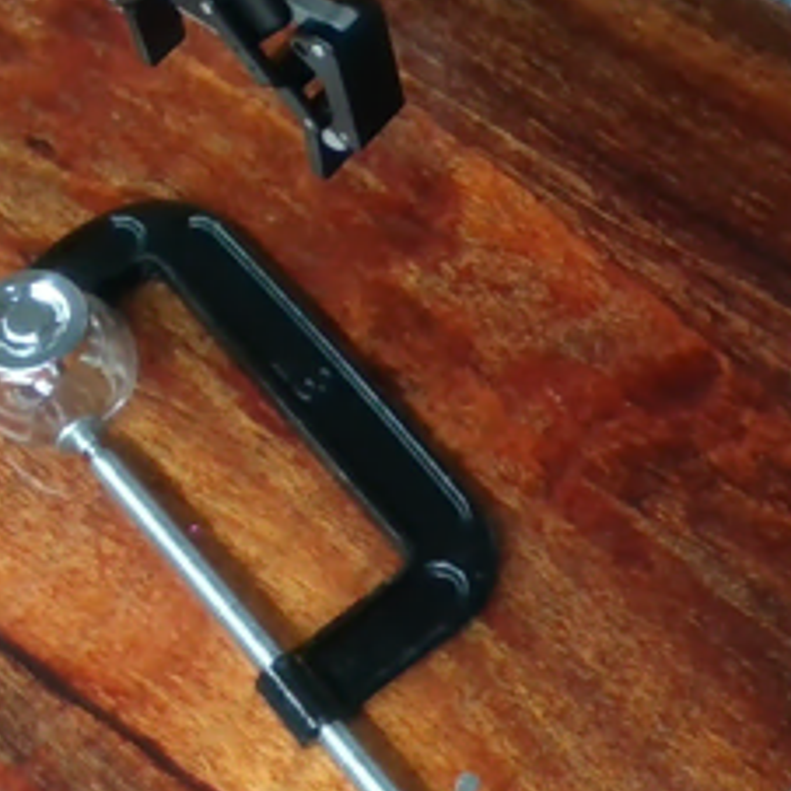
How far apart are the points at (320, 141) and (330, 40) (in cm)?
7.6
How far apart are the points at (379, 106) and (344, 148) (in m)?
0.036
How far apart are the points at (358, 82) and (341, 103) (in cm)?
1.0
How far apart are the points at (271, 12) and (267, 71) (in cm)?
2.8
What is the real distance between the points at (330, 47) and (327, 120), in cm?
5.5
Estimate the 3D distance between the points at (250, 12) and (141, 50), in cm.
10.9
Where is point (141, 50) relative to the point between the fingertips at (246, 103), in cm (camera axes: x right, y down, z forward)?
-4.2, -2.1, 0.1
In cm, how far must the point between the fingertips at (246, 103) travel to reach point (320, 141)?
5.7
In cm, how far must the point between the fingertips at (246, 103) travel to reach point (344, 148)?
6.1
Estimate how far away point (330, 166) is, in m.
0.620
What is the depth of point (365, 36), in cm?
55.0
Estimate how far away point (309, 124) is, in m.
0.590
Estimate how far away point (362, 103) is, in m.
0.580
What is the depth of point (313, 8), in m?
0.543
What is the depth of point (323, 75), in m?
0.552
